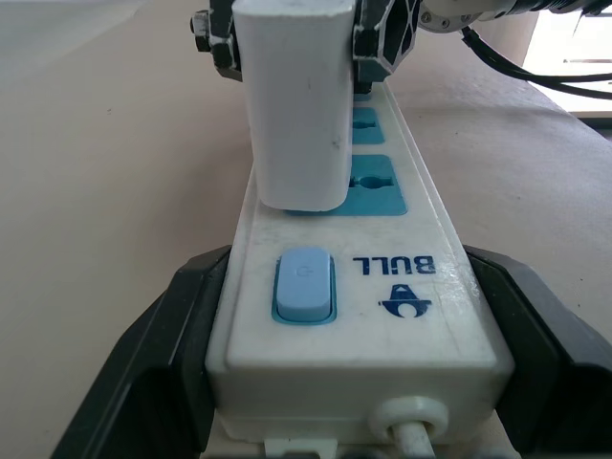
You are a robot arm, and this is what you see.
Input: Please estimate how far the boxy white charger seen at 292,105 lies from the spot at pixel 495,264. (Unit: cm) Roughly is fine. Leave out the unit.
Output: 6
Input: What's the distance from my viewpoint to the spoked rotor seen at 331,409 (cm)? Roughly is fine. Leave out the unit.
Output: no spoked rotor in this image
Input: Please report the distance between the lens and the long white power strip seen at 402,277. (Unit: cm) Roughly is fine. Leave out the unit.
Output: 8
